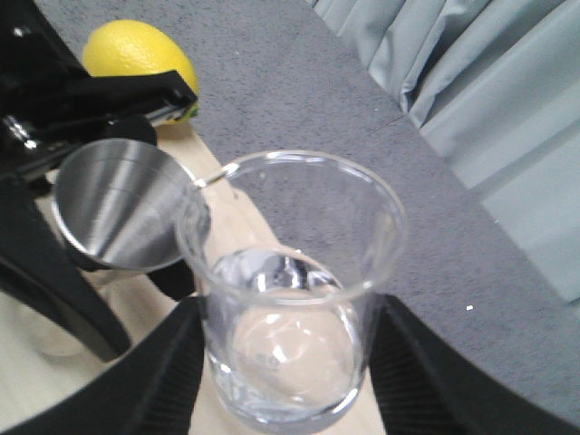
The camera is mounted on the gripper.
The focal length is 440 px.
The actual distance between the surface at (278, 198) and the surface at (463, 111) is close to 503 mm.
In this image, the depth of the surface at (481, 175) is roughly 591 mm.
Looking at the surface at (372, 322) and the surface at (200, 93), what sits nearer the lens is the surface at (372, 322).
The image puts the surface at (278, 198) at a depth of 112 mm.
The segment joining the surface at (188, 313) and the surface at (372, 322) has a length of 43 mm.
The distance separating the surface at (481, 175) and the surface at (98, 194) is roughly 548 mm.
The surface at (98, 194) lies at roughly 140 mm from the camera.
